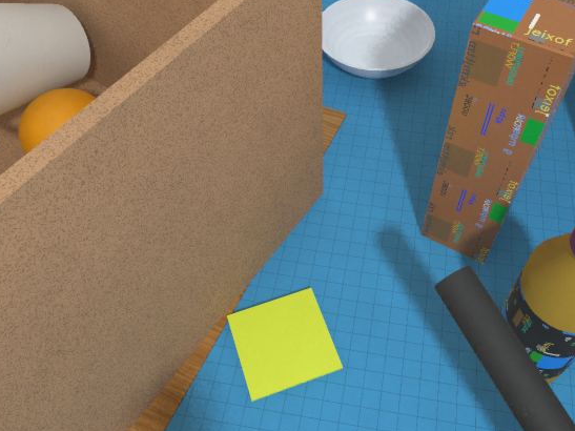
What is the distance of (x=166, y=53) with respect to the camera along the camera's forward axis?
248mm

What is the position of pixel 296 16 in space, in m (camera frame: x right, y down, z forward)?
(0.005, -0.107, 0.311)

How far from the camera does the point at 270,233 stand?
0.42 metres

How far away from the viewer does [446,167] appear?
37.5cm

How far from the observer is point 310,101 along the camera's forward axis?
0.38 m

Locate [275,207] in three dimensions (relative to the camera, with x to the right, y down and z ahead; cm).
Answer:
(-0.8, -0.6, 40.8)

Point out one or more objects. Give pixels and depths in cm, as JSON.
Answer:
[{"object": "bowl", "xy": [375, 35], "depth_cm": 58.2}, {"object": "bottle", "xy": [573, 289], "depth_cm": 28.9}]

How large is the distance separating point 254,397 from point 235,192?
0.447 ft

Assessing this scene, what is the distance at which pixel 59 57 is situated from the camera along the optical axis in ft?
1.48

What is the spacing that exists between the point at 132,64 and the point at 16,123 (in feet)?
0.42

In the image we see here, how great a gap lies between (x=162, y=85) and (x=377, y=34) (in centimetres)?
38.6

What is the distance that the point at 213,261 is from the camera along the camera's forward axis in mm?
366

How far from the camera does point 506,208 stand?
37.2 centimetres

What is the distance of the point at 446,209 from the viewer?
16.07 inches

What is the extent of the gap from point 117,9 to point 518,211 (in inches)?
13.75
